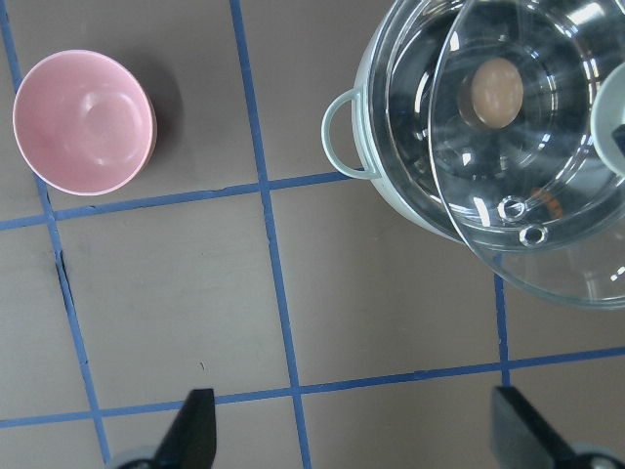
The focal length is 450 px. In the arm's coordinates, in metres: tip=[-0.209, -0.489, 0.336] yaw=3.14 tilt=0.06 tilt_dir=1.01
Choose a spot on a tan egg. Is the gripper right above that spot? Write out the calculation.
Tan egg: at (495, 83)
Where the gripper would land: (336, 241)
Error right in the image: about 0.137 m
Error up in the image: about 0.150 m
Image right, in the arm's axes = (cos(yaw), sin(yaw)) = (cos(3.14), sin(3.14)) = (-1.000, 0.002)
Image up, in the arm's axes = (-sin(yaw), cos(yaw)) = (-0.002, -1.000)
Move = error right * image right + error up * image up = 0.137 * (-1.000, 0.002) + 0.150 * (-0.002, -1.000) = (-0.137, -0.150) m
Target = tip + move = (-0.209, -0.489) + (-0.137, -0.150) = (-0.346, -0.639) m
Distance to move = sqrt((-0.137)^2 + (-0.150)^2) = 0.203 m
Lined up (within 0.02 m)? 0.203 >= 0.02, so no
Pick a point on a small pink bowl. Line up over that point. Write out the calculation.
Small pink bowl: at (83, 114)
Where the gripper would land: (336, 241)
Error right in the image: about -0.259 m
Error up in the image: about 0.137 m
Image right, in the arm's axes = (cos(yaw), sin(yaw)) = (cos(3.14), sin(3.14)) = (-1.000, 0.002)
Image up, in the arm's axes = (-sin(yaw), cos(yaw)) = (-0.002, -1.000)
Move = error right * image right + error up * image up = -0.259 * (-1.000, 0.002) + 0.137 * (-0.002, -1.000) = (0.259, -0.138) m
Target = tip + move = (-0.209, -0.489) + (0.259, -0.138) = (0.050, -0.627) m
Distance to move = sqrt(0.259^2 + (-0.138)^2) = 0.293 m
Lined up to begin with (within 0.02 m)? 0.293 >= 0.02, so no
